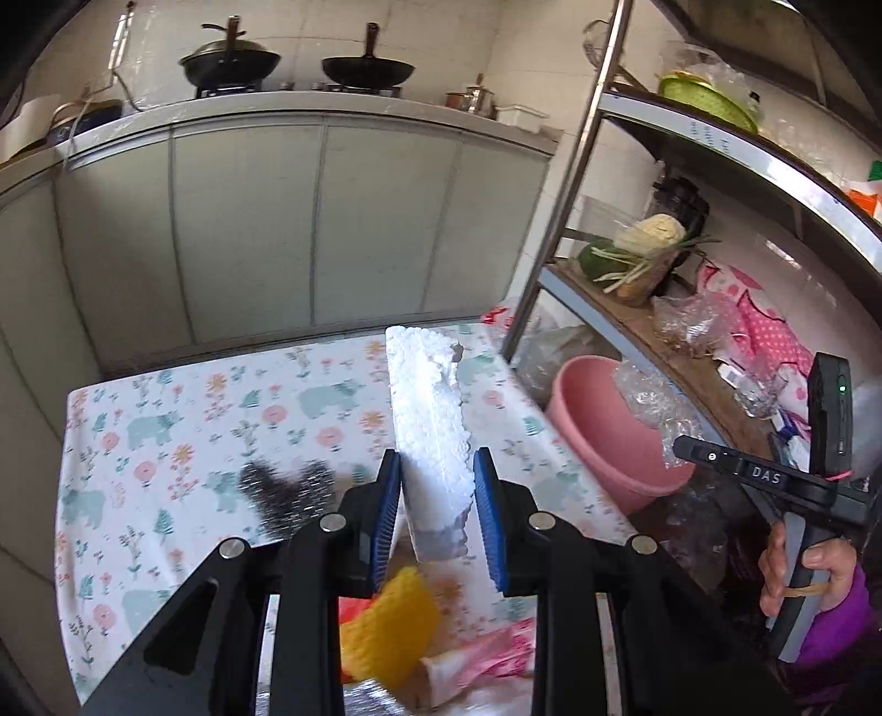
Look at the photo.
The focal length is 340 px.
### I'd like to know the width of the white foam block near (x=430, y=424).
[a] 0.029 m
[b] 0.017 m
a

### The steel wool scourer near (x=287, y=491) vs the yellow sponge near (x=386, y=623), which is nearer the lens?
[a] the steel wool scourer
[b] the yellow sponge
b

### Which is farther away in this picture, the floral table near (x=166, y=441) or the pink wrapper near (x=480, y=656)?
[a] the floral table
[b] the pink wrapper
a

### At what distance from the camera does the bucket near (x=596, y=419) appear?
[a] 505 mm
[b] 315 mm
a

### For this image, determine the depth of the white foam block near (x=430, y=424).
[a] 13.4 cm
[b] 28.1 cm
a

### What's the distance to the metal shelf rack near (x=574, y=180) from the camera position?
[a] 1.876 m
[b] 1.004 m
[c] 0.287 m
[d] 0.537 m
d

